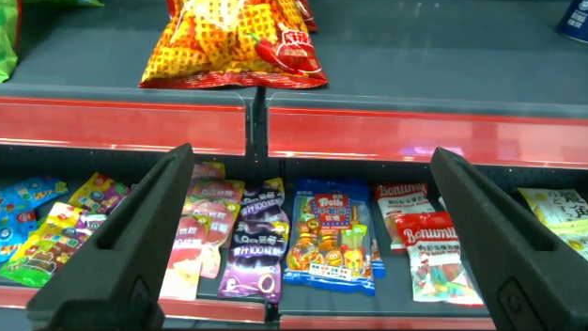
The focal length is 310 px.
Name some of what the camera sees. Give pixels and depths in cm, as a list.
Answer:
- sweet packets (331, 241): 55.9 cm

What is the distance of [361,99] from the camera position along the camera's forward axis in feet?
0.797

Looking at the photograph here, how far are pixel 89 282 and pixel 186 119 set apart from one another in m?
0.189

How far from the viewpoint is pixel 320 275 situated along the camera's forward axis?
51.5 centimetres

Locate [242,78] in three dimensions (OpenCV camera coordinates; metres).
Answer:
(-0.041, -0.069, 0.244)

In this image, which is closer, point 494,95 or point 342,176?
point 494,95

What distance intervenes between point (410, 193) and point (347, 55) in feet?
1.356

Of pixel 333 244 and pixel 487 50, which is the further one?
pixel 333 244

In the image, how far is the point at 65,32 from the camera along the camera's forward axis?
0.313 metres

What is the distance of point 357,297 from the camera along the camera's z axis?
50.4 cm

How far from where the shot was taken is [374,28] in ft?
1.168

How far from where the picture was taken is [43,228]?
554mm

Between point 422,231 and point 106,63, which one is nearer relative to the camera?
point 106,63

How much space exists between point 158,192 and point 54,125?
0.711 ft

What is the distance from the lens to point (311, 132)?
241 millimetres

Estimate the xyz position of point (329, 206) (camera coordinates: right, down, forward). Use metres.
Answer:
(0.069, 0.080, 0.603)

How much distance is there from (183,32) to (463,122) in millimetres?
221

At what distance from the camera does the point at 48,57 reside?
275 millimetres
